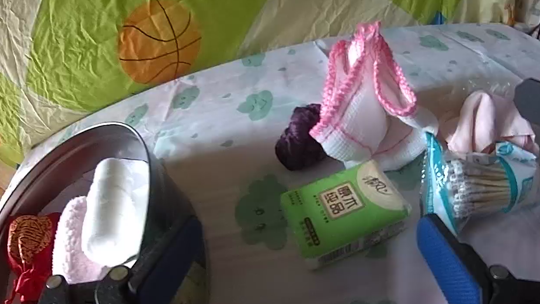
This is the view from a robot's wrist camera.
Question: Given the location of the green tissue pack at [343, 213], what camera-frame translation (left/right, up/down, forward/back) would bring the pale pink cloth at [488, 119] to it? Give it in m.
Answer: left by 0.113, down by 0.057, back by 0.016

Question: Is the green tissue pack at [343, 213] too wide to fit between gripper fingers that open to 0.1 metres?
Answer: No

